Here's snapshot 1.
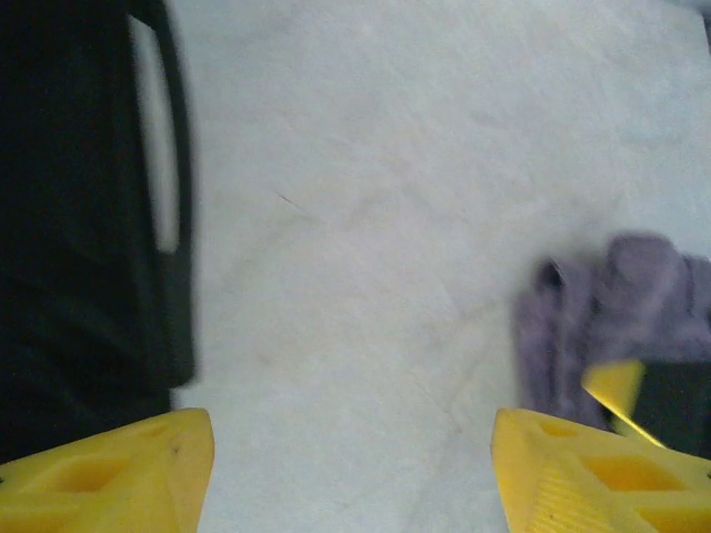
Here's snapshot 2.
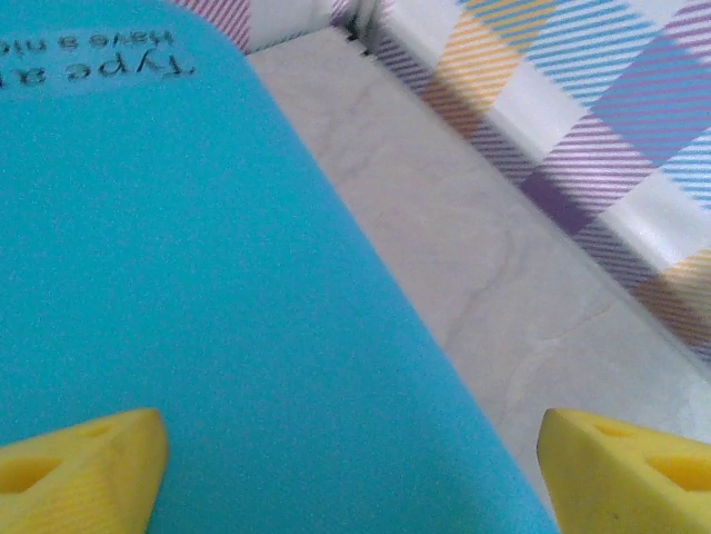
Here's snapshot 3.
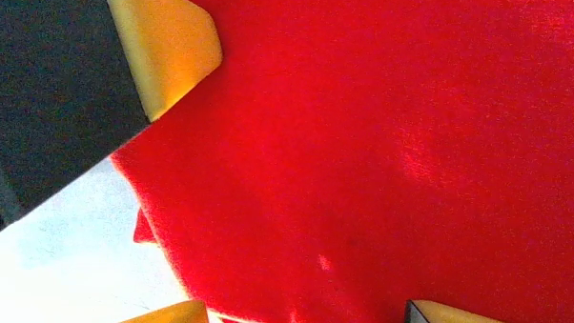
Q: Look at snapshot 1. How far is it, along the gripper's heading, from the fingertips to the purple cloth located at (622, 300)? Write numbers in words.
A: Twenty-three centimetres.
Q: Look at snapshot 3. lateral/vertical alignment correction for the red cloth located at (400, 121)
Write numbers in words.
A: Two centimetres right, then four centimetres up.
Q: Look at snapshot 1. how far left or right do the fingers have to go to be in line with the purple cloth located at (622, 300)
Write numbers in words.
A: Twenty-two centimetres right.
